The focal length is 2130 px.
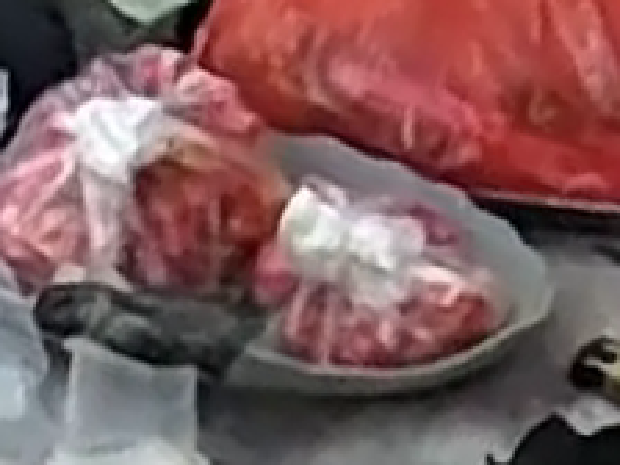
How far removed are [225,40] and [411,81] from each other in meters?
0.059

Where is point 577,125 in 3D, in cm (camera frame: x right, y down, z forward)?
(8.1, -3.2, 63.9)

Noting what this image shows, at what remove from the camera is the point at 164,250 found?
1.892 ft

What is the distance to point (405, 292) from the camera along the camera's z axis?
563 millimetres

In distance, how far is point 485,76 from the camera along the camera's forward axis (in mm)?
636

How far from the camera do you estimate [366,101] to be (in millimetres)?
634

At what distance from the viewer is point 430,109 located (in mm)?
636

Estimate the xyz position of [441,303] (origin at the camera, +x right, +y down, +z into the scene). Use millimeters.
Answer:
(35, 19, 562)

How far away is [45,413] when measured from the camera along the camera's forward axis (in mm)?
541

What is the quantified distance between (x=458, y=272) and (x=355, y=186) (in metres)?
0.065

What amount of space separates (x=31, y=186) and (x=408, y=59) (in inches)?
4.94

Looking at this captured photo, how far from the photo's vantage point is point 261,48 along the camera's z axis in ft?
2.091

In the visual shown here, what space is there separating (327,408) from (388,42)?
0.129 m

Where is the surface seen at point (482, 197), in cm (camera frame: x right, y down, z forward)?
(5.1, -1.0, 63.1)

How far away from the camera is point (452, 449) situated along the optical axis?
54.6 centimetres

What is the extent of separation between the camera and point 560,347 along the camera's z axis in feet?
1.930
